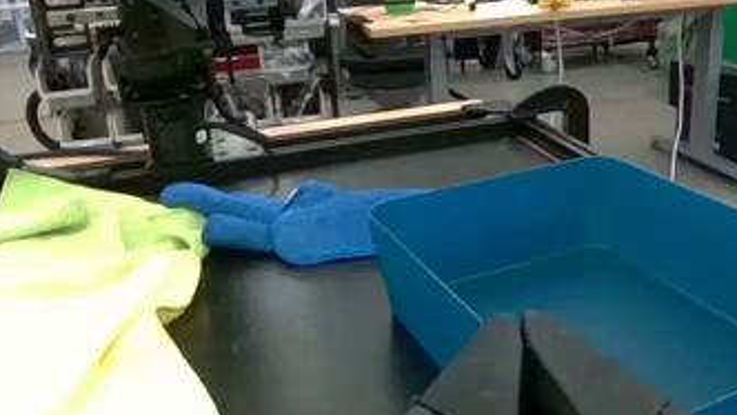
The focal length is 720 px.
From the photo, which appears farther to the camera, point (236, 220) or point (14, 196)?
point (14, 196)

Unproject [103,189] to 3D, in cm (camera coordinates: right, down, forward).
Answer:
(-24.7, -1.6, 70.9)

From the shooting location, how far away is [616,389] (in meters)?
0.075

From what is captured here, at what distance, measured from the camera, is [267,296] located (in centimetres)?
49.1

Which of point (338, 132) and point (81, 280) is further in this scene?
point (338, 132)

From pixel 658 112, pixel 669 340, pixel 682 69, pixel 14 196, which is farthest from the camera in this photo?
pixel 658 112

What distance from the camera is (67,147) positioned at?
84.6cm

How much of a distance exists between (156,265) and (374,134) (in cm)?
33.1

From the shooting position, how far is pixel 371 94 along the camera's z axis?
321.4 centimetres

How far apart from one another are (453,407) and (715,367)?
34.7 centimetres

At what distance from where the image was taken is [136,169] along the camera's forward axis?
0.737m

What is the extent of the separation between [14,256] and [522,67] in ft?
12.487

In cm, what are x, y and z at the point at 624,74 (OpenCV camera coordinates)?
(156.2, -81.1, 427.0)

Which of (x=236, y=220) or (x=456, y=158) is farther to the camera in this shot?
(x=456, y=158)

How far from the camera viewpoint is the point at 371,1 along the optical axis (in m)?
3.516

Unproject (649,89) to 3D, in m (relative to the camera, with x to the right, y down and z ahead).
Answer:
(1.571, -0.659, 3.908)

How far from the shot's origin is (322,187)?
58.5cm

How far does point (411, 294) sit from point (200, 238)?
225mm

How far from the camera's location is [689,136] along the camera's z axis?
113.50 inches

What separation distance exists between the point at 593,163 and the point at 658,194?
5.5 centimetres

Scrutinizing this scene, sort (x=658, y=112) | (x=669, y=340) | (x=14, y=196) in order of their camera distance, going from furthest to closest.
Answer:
(x=658, y=112) > (x=14, y=196) > (x=669, y=340)

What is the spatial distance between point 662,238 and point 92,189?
1.591ft

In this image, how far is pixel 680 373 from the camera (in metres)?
0.363
